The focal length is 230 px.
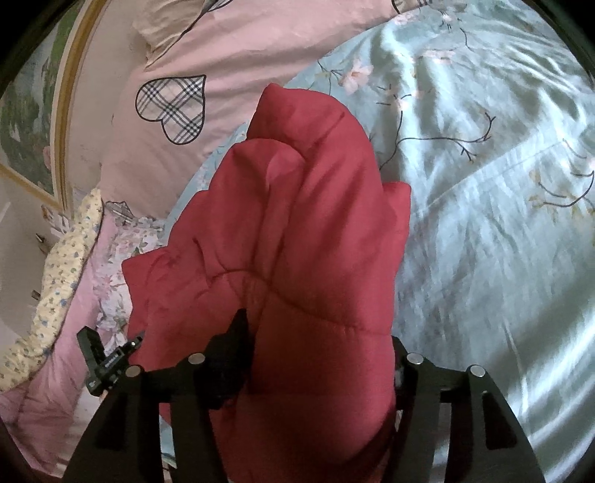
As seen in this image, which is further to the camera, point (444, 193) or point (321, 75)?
point (321, 75)

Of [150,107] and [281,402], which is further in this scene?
[150,107]

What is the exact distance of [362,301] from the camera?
0.255ft

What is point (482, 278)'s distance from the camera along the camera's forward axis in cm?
10.1

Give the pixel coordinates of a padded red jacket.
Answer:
(297, 242)

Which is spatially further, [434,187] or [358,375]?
[434,187]

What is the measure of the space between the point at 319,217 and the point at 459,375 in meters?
0.09

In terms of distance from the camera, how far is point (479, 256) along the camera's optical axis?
0.351 feet

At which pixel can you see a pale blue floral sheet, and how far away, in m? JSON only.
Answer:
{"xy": [483, 222], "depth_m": 0.110}

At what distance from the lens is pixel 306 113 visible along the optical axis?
0.367 feet

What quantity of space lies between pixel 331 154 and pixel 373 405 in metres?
0.10

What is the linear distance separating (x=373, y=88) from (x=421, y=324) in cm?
29.1

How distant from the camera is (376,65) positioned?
0.24 m

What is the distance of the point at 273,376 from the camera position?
8.0 cm

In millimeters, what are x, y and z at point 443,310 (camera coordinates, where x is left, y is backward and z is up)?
(-83, -113, -33)

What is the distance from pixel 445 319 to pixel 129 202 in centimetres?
91.7

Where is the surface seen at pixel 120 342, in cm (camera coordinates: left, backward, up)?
(67.9, -61.1, -32.7)

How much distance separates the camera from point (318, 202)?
94 mm

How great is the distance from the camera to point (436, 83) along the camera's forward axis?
16.2 cm
